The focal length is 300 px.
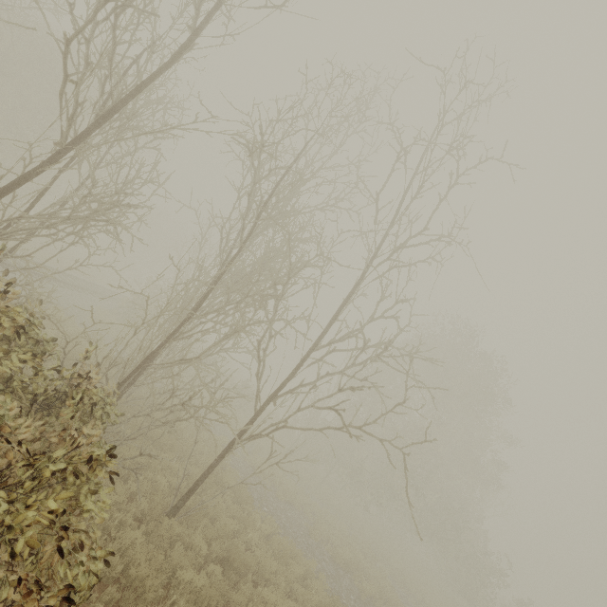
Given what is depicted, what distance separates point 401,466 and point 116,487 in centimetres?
2103

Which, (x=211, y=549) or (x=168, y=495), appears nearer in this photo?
(x=211, y=549)

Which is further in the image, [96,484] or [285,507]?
[285,507]

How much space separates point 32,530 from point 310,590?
30.6 feet

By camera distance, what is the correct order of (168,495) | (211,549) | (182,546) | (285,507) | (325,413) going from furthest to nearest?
(325,413), (285,507), (168,495), (211,549), (182,546)

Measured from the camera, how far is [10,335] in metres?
4.22

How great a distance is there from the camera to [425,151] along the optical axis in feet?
35.2

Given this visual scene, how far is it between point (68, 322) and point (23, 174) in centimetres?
1114

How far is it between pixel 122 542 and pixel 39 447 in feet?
11.7

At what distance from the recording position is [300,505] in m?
17.1

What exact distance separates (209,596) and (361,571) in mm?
12865

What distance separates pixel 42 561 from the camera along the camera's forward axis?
9.66 ft

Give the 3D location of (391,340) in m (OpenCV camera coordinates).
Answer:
(2.42, 1.03, 8.38)

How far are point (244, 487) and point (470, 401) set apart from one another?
19671mm

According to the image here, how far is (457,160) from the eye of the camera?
9195 mm

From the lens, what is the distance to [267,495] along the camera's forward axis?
49.0 ft

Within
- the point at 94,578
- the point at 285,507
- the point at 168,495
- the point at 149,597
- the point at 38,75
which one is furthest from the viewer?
the point at 38,75

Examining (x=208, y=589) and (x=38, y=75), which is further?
(x=38, y=75)

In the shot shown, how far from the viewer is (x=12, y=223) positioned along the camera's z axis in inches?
251

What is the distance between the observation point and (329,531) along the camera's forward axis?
1580cm

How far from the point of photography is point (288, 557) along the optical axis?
385 inches

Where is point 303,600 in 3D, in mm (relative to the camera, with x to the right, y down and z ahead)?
(-14, 8618, 8797)
